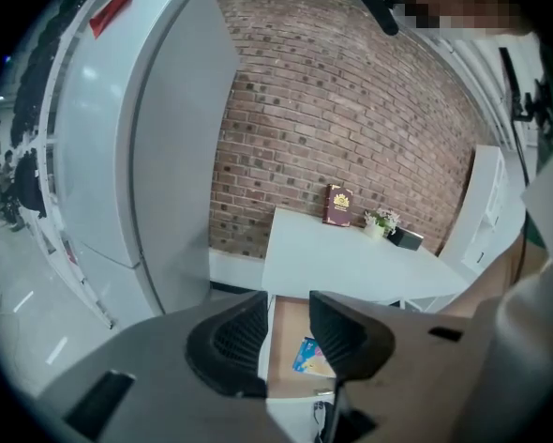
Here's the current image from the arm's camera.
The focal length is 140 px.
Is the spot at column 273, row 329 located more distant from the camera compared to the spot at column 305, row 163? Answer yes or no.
no
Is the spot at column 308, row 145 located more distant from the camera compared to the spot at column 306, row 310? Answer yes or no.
yes
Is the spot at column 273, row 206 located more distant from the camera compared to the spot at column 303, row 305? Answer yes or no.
yes
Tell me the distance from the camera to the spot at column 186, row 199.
51.4 cm
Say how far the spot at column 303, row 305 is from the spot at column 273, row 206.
54.8 cm
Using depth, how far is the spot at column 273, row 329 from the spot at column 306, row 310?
13.8 cm
